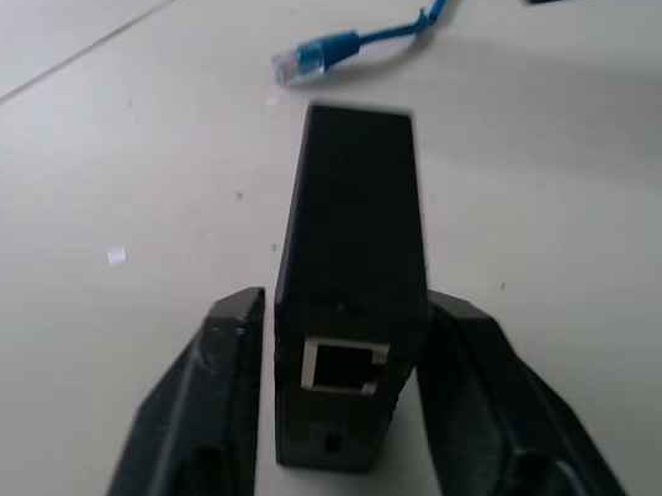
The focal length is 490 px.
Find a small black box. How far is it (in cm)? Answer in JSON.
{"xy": [351, 288], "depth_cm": 7.6}
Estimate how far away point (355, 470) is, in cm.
10.2
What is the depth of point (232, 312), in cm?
8.6
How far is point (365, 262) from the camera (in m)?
0.08
